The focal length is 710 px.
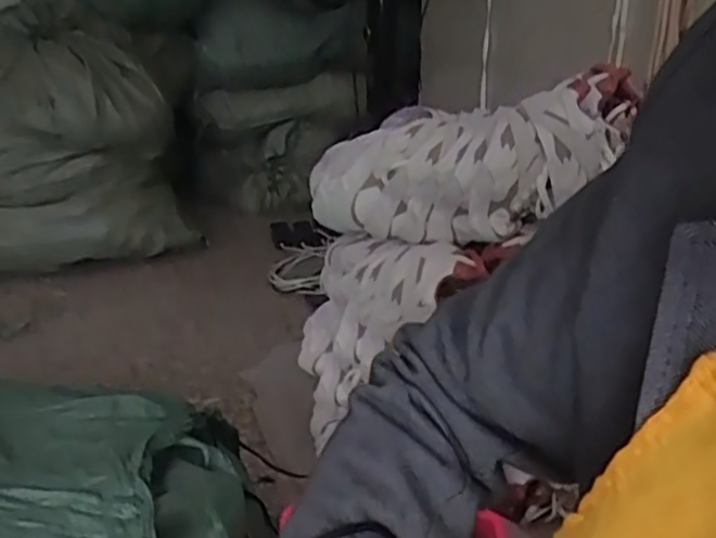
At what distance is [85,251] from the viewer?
1.239 m

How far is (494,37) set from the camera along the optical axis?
3.770ft

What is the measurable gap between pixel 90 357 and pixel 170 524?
1.985 feet

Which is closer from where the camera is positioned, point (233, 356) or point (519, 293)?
point (519, 293)

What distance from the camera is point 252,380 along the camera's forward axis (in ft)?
3.776

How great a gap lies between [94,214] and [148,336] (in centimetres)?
24.2

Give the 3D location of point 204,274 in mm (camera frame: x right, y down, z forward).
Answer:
(-282, 11, 1307)

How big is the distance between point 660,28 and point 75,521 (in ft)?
2.604

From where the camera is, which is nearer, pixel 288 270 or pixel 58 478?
pixel 58 478

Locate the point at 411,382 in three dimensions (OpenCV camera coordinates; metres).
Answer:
(0.028, 0.059, 0.371)

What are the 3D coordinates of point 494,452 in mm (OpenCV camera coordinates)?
(68, 92, 356)

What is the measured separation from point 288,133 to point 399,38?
0.247 meters

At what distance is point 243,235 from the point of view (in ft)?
4.406

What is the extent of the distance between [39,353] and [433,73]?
83.5 cm

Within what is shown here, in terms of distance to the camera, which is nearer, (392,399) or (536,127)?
(392,399)

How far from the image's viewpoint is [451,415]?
0.362 meters

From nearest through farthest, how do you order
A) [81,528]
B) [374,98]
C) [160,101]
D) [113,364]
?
[81,528], [160,101], [374,98], [113,364]

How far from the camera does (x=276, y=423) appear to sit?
3.693ft

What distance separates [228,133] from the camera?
1.130m

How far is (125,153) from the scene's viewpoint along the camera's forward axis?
106.0 cm

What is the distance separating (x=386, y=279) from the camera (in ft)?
2.737

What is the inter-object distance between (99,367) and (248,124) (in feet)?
1.674

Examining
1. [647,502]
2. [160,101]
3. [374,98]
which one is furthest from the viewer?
[374,98]
